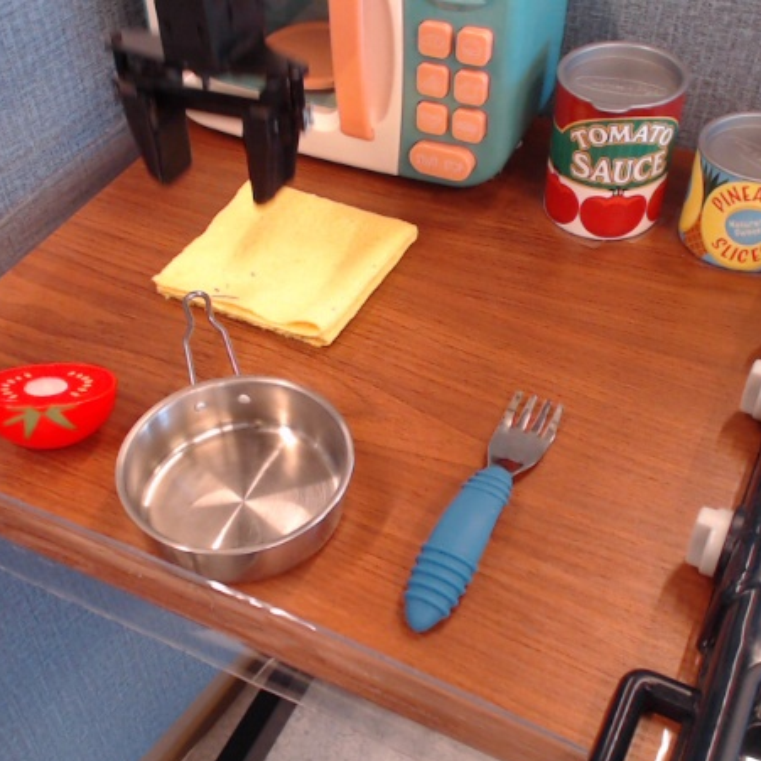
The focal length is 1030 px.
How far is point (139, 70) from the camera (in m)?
0.473
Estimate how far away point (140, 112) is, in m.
0.474
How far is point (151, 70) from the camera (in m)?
0.475
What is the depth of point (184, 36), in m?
0.441
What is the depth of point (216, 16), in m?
0.435
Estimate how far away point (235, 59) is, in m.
0.452
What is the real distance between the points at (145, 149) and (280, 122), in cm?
7.5
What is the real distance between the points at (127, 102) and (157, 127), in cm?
1.8
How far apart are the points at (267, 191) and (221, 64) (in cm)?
5.9
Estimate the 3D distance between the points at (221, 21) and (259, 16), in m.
0.032
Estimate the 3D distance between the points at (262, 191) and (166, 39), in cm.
7.7
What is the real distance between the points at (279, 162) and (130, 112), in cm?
7.2
